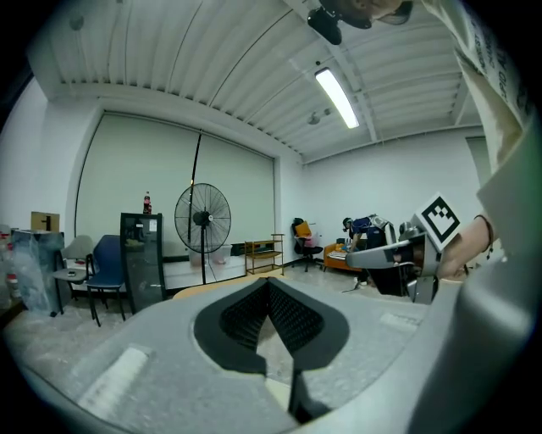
[request] Depth reading at the point at x=274, y=121, in metres? A rough figure will do. Reply in plain English.
[reply] Roughly 2.1 m.
[request] From the camera, how far is the point at x=329, y=264, in metres? A rough figure will do. Reply in plain English.
[reply] Depth: 2.2 m.
[request] In this image, is the standing fan over 0.9 m away from the camera?
[reply] Yes
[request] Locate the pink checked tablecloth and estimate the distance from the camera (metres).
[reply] I don't see the pink checked tablecloth anywhere in the frame.
